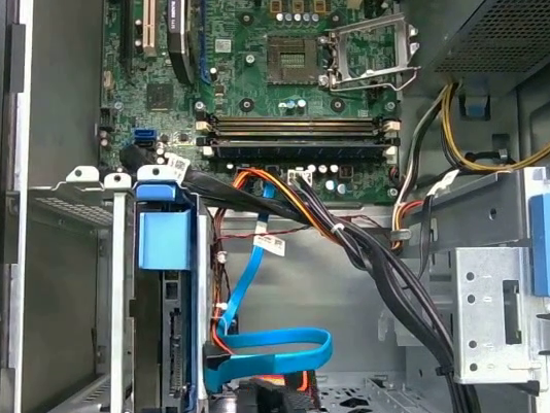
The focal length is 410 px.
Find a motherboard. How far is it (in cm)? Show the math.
Position in the image: (216, 82)
Endpoints: (101, 101), (397, 101)
Size in pixels = 397 - 101 = 296 px
Real size ~ 24.3 cm
Depth = focal length * real size / size in pixels = 410 * 24.3 / 296 = 33.7 cm
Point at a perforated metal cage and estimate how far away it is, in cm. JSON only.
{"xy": [516, 33], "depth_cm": 26.0}
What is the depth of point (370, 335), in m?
0.342
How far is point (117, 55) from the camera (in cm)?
33.7
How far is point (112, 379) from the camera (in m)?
0.186
